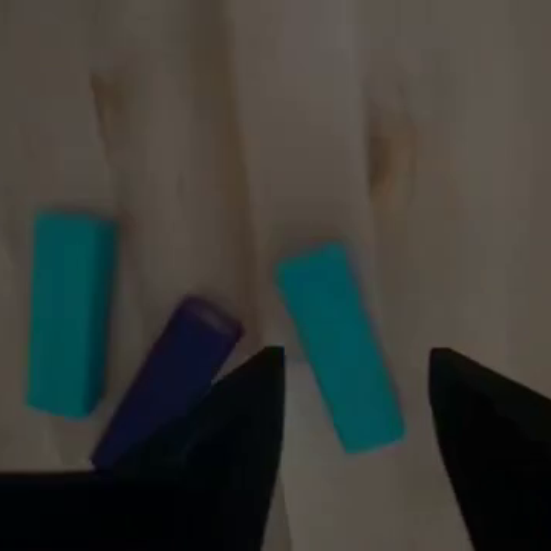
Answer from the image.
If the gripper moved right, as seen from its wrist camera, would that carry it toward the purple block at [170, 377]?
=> No.
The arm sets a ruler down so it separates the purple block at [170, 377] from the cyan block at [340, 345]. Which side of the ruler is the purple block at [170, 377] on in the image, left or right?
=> Left.
